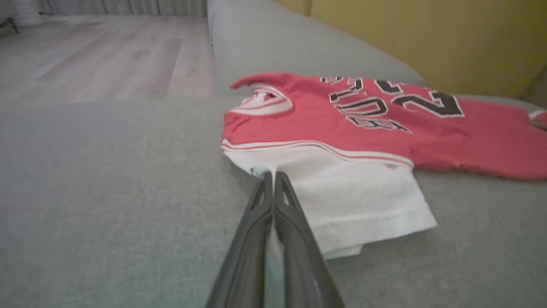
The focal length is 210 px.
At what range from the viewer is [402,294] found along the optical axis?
0.111m

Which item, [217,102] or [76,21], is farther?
[76,21]

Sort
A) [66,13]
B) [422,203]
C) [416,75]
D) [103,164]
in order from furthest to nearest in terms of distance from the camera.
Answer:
[66,13] > [416,75] > [103,164] > [422,203]

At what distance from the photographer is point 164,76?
1.222 metres

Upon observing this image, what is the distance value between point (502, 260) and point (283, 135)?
0.182m

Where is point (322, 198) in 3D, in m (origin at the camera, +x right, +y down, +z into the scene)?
(0.032, 0.023, 0.137)

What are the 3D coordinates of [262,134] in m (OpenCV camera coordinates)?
(-0.010, -0.026, 0.195)

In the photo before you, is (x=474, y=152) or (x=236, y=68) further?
(x=236, y=68)

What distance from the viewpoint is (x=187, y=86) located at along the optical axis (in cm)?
114.8

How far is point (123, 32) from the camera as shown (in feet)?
6.226

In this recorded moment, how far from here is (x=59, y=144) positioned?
187mm

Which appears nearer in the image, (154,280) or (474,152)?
(154,280)

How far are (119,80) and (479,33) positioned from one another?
4.976 feet

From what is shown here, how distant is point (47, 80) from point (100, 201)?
1.529 metres

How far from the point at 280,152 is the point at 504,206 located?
0.621 ft

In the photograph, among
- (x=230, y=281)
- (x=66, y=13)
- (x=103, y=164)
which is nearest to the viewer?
(x=230, y=281)

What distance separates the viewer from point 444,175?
182mm

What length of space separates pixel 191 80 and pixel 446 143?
50.66 inches

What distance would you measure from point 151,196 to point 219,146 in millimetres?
72

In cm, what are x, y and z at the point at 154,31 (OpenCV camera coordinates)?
(-119.4, -131.9, 203.7)

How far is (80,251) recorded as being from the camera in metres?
0.114

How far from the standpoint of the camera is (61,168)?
161mm

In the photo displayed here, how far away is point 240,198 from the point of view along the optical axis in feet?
0.488
